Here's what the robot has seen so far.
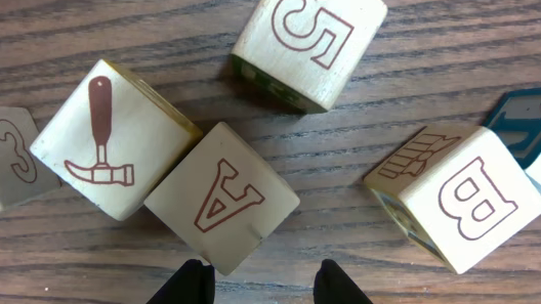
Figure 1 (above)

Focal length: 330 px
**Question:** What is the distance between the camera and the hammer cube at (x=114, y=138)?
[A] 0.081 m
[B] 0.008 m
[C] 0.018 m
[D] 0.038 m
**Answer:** A

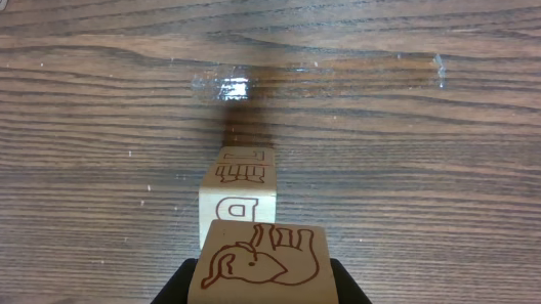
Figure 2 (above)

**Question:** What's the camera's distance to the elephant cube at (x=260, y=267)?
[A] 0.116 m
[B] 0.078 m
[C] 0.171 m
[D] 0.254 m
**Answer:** B

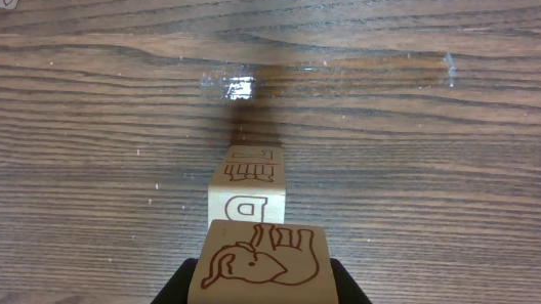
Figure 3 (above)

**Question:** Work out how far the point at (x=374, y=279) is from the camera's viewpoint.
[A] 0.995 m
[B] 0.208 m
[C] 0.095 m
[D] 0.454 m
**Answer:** B

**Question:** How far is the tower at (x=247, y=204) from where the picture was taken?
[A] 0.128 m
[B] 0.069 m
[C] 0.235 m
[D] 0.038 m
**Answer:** A

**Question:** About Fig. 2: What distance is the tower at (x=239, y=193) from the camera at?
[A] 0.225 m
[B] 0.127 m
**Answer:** B

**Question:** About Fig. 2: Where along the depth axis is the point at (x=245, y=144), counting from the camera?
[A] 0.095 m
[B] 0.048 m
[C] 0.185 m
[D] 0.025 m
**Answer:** C

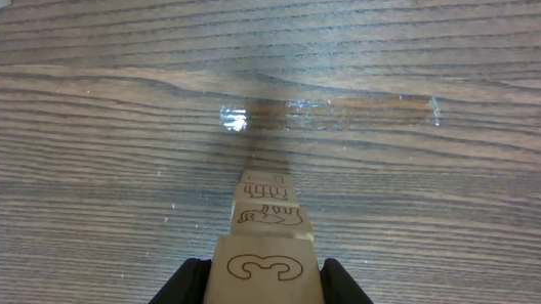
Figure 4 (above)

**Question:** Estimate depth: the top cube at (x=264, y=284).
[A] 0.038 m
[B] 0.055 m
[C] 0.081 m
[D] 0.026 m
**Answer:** C

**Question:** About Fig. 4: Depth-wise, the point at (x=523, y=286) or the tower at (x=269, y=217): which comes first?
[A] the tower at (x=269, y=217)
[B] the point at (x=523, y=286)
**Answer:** A

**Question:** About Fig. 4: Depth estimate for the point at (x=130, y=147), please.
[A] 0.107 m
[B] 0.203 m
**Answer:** B

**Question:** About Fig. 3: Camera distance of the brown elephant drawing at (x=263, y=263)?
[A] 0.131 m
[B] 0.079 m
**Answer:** B

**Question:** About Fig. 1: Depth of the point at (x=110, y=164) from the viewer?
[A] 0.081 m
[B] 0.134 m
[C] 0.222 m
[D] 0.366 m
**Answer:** A

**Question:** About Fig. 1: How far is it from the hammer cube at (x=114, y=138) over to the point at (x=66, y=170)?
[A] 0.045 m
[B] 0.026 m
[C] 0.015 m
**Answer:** C

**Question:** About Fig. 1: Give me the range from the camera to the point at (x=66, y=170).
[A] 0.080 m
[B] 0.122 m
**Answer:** A

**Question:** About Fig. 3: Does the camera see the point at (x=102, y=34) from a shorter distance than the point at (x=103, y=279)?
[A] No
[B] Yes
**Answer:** B

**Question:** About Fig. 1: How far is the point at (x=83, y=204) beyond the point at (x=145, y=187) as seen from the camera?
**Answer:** 0.029 m.

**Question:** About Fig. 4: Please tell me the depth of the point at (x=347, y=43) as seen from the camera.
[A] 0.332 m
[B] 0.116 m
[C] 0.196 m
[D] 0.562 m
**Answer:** C

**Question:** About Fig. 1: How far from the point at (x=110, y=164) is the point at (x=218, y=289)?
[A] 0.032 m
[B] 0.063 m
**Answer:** B

